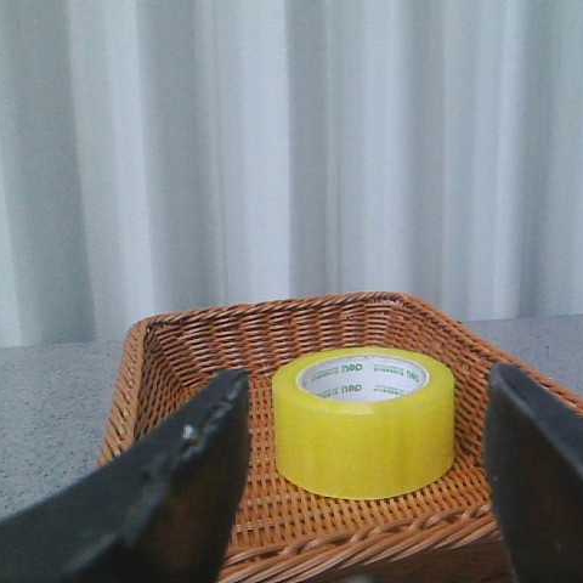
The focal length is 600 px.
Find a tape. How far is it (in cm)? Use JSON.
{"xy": [362, 413], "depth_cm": 32.0}
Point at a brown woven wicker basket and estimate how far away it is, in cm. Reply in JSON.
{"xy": [435, 533], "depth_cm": 21.5}
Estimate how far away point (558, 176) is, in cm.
77.4
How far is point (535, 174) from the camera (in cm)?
75.6
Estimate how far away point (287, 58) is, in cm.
65.4
